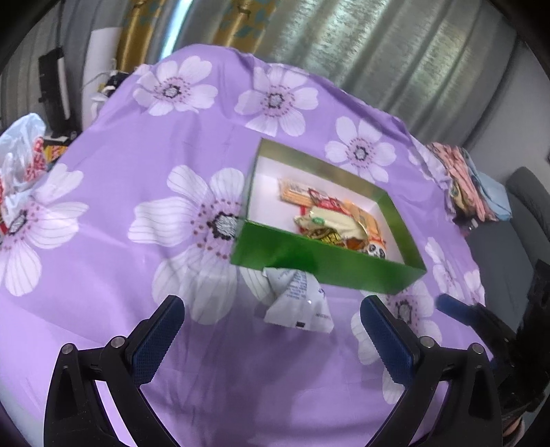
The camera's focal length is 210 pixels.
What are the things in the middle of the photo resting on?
A purple cloth with white flowers

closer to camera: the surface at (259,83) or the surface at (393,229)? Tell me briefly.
It looks like the surface at (393,229) is nearer.

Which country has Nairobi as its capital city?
Nairobi is the capital of Kenya.

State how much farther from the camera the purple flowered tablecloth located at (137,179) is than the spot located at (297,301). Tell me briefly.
Looks like 2.6 in.

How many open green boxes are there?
There is one open green box.

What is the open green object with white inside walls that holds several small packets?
Box

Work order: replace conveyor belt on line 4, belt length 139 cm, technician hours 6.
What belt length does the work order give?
139 cm

